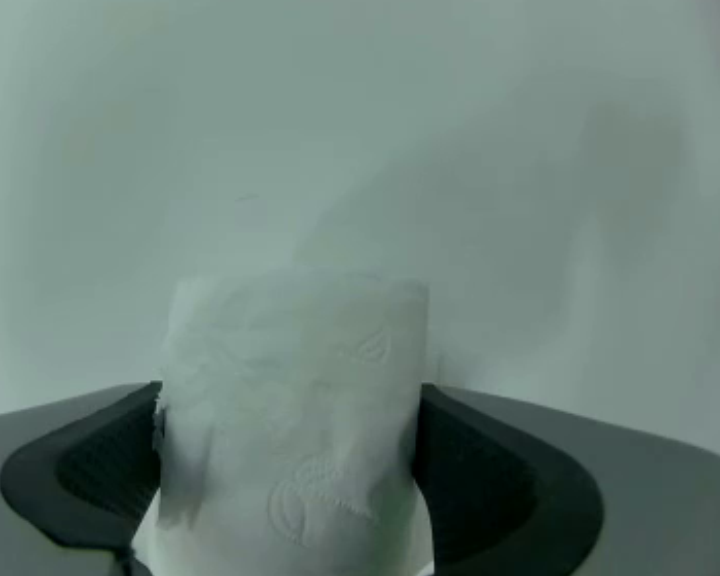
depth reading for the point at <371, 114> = 15.4 centimetres
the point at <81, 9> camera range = 10.0 centimetres
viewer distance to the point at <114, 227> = 13.9 centimetres
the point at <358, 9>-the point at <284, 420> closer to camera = The point at <284, 420>
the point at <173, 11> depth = 11.7 centimetres
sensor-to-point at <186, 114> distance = 13.4 centimetres
